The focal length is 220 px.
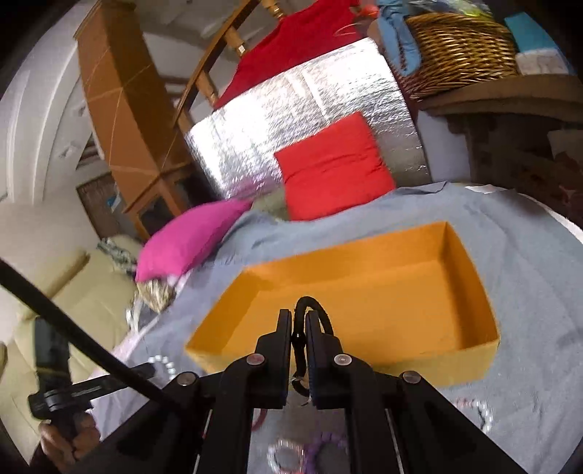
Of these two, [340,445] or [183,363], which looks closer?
[340,445]

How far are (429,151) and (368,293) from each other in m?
0.814

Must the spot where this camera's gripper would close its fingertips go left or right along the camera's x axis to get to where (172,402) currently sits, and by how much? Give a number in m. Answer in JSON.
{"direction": "left", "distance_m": 0.040}

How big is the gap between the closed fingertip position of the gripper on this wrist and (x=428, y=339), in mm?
160

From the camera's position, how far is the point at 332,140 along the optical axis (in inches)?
30.10

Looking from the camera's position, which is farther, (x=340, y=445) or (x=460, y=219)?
(x=460, y=219)

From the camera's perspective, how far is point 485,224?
0.270 meters

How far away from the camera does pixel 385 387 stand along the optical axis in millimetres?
66

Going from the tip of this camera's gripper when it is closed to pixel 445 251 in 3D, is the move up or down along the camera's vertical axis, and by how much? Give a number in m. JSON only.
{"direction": "up", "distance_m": 0.045}

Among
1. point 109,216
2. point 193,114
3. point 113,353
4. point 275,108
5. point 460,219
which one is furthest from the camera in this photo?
point 109,216

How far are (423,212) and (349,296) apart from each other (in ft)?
0.878

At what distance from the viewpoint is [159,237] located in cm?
65.1

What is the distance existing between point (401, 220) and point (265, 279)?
30.6 cm

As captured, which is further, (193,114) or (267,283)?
(193,114)

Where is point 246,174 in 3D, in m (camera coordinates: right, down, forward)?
(-0.234, -0.393, 0.995)

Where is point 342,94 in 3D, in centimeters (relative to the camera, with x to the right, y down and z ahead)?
(18.6, -64.3, 70.4)

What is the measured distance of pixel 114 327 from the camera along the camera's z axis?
617 mm

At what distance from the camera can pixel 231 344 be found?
1.112ft

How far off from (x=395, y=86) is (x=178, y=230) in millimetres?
938

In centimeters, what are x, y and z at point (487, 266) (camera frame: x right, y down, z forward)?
(25.6, 1.3, 21.7)

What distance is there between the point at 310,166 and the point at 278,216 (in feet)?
1.144

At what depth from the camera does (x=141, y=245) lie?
1022 mm

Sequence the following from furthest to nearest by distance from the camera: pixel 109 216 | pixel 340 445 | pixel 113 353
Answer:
1. pixel 109 216
2. pixel 113 353
3. pixel 340 445

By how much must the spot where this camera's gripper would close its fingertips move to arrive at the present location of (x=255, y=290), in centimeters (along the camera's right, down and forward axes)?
(-8.0, 2.9, 30.4)

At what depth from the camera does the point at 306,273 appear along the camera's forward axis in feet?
1.249

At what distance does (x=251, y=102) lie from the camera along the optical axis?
789 millimetres

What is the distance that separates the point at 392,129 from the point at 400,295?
765 mm
